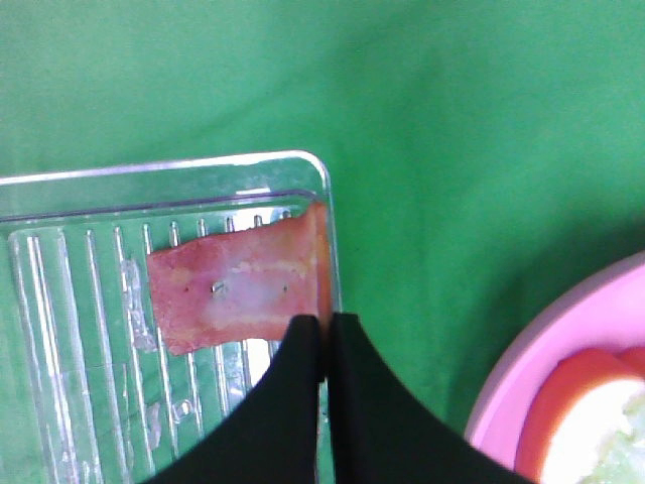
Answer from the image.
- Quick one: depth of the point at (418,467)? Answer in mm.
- Roughly 61 millimeters.
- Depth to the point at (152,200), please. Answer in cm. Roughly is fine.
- Roughly 19 centimeters.
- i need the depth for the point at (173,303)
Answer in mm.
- Roughly 194 millimeters.
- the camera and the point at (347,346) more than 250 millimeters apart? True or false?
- False.
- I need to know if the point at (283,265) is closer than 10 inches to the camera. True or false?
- True.
